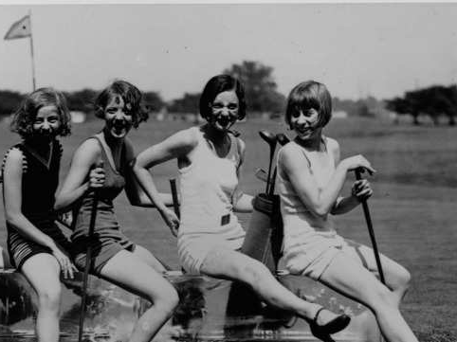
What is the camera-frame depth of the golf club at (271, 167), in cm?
539.1
